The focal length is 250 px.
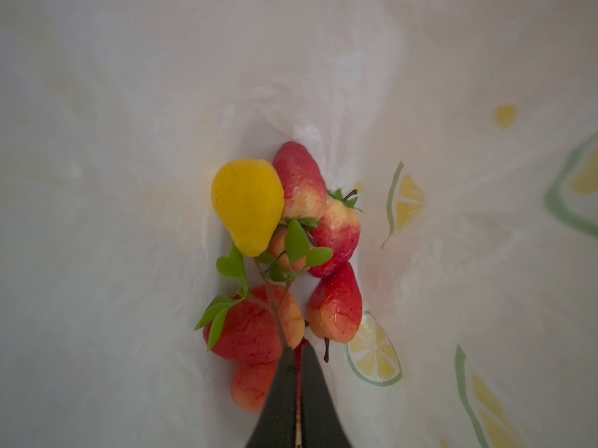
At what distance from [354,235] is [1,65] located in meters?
0.261

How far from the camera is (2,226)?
137mm

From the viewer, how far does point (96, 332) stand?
16.3 cm

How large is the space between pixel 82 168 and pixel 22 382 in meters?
0.118

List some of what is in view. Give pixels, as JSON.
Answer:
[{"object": "yellow pear", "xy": [246, 206]}, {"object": "small orange-pink fruit", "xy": [282, 241]}, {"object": "leafy stem", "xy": [273, 307]}]

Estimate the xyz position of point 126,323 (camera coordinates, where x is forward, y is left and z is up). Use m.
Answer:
(0.173, 0.118, -0.063)

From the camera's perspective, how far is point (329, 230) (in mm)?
231

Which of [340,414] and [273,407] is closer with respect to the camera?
[273,407]

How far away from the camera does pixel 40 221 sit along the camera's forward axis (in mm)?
146

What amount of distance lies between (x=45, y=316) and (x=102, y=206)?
67 millimetres

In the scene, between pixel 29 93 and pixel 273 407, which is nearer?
pixel 273 407

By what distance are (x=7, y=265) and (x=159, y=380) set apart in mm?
113

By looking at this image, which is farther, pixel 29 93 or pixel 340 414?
pixel 340 414

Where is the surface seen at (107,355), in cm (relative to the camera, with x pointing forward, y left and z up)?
(16.7, 12.6, -8.1)

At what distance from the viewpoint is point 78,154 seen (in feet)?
0.508

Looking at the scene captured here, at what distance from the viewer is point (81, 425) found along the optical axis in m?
0.159

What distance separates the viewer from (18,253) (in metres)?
0.141

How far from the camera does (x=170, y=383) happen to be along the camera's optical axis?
18.9 centimetres
